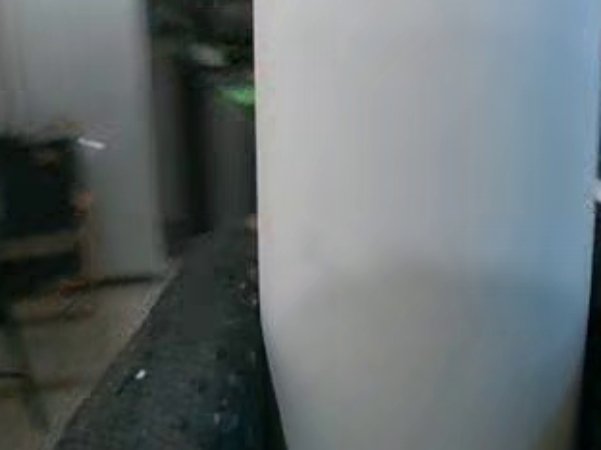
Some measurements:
How far away does pixel (332, 281) sit from the point where this was shot? Reply in plain English.
I'd say 6.5 cm.
How long would a straight line from pixel (532, 81) to pixel (313, 131) be? Reply in plain English.
The distance is about 1.8 cm.
Guess how far pixel (338, 208) is from the lens. Reply in plain English.
Roughly 6.3 cm.
